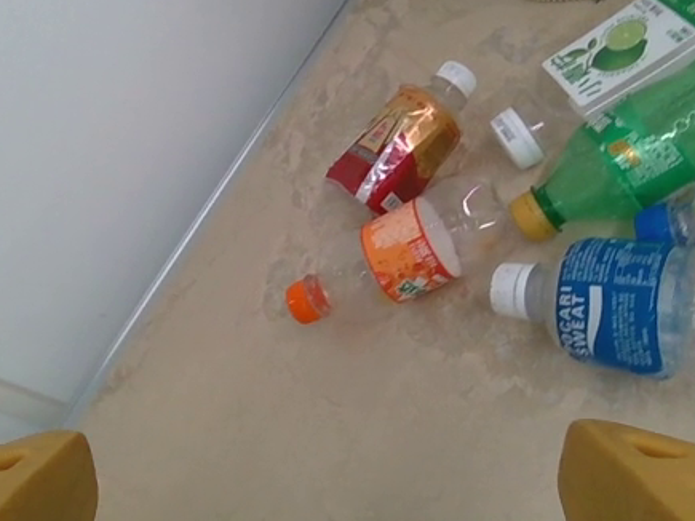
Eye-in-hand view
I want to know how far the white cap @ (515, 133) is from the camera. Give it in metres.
From the viewpoint of this photo, the white cap @ (515, 133) is 0.397 meters away.
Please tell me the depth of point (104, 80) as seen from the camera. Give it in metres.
From where the picture was taken, point (104, 80) is about 0.595 meters away.
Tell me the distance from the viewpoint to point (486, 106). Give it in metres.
Measured from the camera, point (486, 106) is 0.475 meters away.
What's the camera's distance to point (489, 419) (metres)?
Looking through the camera, point (489, 419) is about 0.363 meters away.
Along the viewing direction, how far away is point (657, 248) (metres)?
Point (657, 248) lies at roughly 0.296 meters from the camera.
